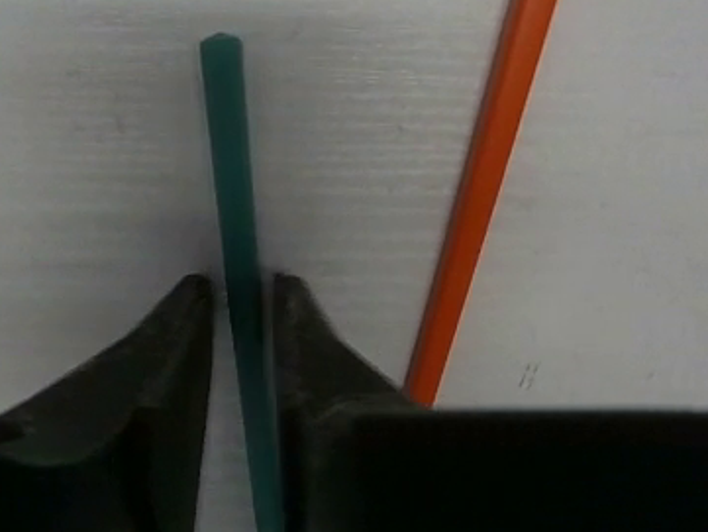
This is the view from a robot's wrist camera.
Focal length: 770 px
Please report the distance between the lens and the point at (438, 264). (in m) 0.153 m or so.
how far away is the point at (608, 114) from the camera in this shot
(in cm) Around 14.7 cm.
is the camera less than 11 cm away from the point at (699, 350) nope
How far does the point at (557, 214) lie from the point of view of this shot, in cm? Depth: 15.3 cm.
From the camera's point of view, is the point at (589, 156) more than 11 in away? nope
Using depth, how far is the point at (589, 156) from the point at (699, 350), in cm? It comes to 5.0 cm.
